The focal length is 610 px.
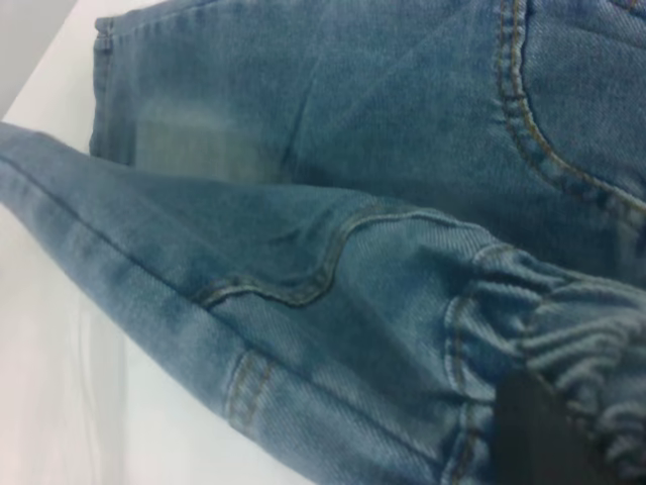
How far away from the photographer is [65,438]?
60.7cm

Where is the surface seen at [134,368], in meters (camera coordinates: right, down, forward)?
(-0.149, 0.097, 0.502)

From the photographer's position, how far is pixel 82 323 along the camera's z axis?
0.566 m

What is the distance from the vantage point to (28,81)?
629mm

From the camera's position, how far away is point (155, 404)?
481mm

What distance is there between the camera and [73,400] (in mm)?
590

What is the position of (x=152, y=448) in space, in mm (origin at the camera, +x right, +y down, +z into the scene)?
(-130, 157, 489)

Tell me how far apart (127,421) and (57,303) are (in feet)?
0.524

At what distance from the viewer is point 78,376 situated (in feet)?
1.902

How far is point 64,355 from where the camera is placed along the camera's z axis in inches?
23.61

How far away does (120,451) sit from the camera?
1.728 ft

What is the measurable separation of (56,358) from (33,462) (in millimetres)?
145

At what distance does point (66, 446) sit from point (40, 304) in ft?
0.470

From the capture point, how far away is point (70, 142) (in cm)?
56.6

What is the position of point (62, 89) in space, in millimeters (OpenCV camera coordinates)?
(-236, -148, 572)
